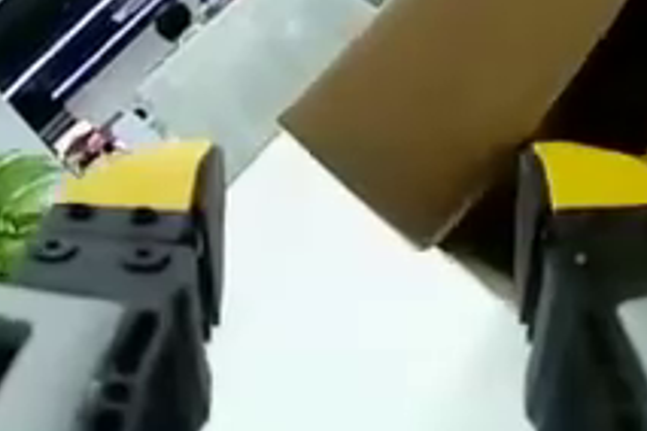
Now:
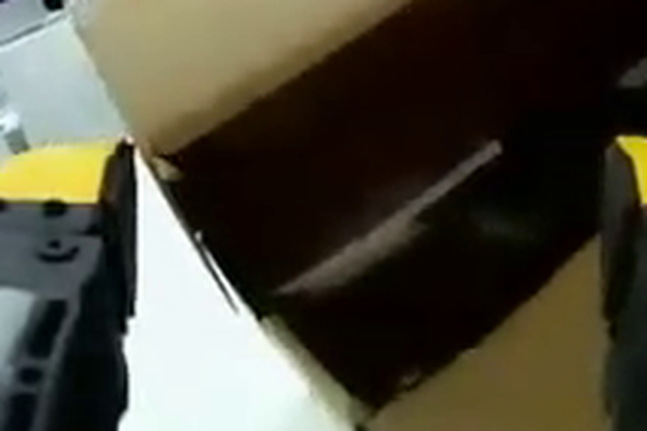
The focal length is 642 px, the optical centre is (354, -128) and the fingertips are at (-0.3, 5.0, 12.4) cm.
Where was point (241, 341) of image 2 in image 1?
[428, 271]
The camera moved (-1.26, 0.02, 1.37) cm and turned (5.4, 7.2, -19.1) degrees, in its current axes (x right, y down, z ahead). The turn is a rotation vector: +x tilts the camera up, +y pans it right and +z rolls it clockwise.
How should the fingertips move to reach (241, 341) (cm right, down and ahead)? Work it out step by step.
Match in image 1: (428, 271)
Lens distortion: too large to triangulate
Depth by eye ~ 27.6 cm
Right of the camera ~ -6.2 cm
Down from the camera ~ 25.5 cm
Offset = (right, down, depth) - fingertips = (-6.2, 25.5, 27.6) - (-0.3, 5.0, 12.4) = (-5.9, 20.5, 15.2) cm
Between the fingers? no
